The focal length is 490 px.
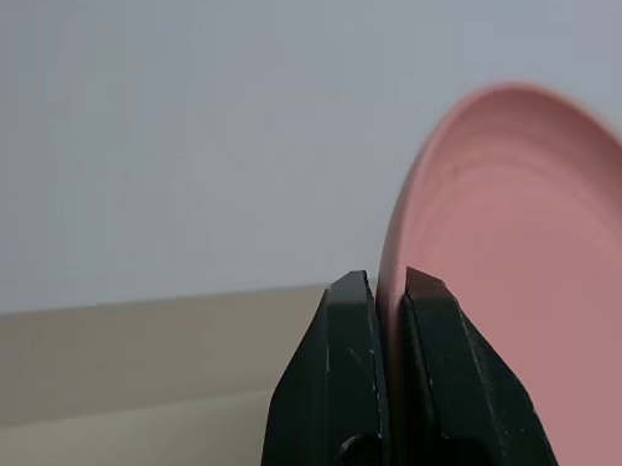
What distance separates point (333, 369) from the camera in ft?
0.21

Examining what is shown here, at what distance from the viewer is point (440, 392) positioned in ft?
0.21

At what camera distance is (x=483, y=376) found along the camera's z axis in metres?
0.07

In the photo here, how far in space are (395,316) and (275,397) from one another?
0.03 metres

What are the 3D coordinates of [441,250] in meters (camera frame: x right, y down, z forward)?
(0.035, 0.005, 0.130)

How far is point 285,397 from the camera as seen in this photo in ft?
0.21

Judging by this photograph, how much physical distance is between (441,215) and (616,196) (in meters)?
0.11

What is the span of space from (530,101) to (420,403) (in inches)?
5.28

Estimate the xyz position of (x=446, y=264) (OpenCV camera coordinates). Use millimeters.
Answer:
(36, 9, 129)

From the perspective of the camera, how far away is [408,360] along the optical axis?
72 millimetres

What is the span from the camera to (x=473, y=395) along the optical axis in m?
0.06

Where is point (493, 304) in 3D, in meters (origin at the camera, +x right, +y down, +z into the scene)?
(0.051, 0.020, 0.132)

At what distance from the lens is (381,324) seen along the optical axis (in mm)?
83

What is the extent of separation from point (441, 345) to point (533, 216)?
0.371ft

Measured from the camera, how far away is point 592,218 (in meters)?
0.18

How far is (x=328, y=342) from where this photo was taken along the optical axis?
0.07 meters
